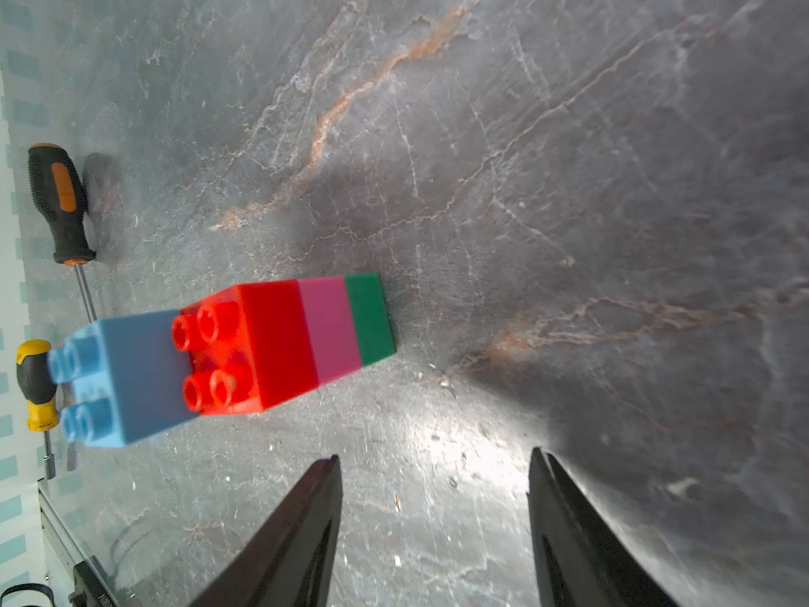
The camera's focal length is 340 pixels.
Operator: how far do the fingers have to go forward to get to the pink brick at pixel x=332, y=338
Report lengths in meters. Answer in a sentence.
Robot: The pink brick at pixel x=332, y=338 lies ahead of the gripper tips, along the gripper axis, by 0.031 meters.
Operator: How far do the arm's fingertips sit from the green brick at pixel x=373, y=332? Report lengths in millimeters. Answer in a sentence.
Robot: The distance from the fingertips to the green brick at pixel x=373, y=332 is 56 millimeters.
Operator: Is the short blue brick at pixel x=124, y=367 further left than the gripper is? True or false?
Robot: true
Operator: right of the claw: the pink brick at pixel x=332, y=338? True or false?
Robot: false
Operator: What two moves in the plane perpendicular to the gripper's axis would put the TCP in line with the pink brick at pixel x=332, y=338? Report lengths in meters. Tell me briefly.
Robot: You'd move 0.037 meters left and 0.027 meters up.
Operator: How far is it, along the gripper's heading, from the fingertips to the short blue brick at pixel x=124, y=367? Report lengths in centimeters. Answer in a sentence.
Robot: The axial distance from the jaws to the short blue brick at pixel x=124, y=367 is 1.1 centimeters.
